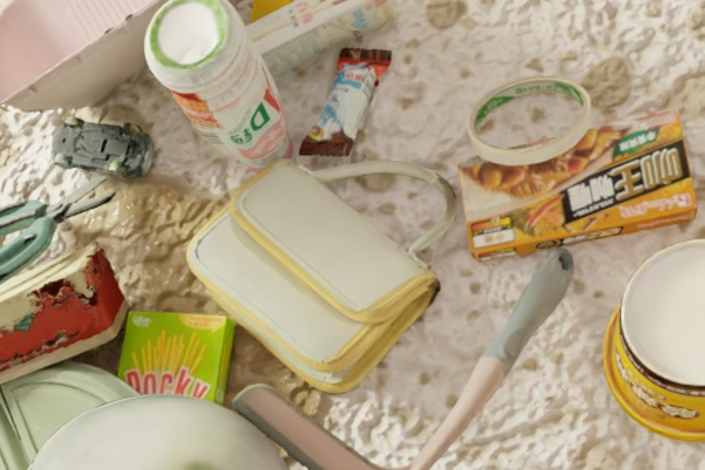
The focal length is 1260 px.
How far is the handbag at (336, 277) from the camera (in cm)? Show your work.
Edges: (435, 171), (273, 355)
Physical size ≈ 18.2 cm
Apparent size = √((435 − 273)² + (355 − 171)²) = 245 px
Distance = focal length × physical size ÷ apparent size = 1260 × 18.2 ÷ 245 = 93.6 cm
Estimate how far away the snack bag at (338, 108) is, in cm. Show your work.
Edges: (369, 48), (323, 157)
Physical size ≈ 9.0 cm
Apparent size = √((369 − 323)² + (157 − 48)²) = 118 px
Distance = focal length × physical size ÷ apparent size = 1260 × 9.0 ÷ 118 = 96.1 cm
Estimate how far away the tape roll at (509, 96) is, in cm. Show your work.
Edges: (467, 122), (592, 122)
Physical size ≈ 9.0 cm
Apparent size = 592 − 467 = 125 px
Distance = focal length × physical size ÷ apparent size = 1260 × 9.0 ÷ 125 = 90.7 cm
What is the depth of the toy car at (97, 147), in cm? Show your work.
Edges: (52, 138), (155, 155)
Physical size ≈ 8.5 cm
Apparent size = √((155 − 52)² + (155 − 138)²) = 104 px
Distance = focal length × physical size ÷ apparent size = 1260 × 8.5 ÷ 104 = 103.0 cm
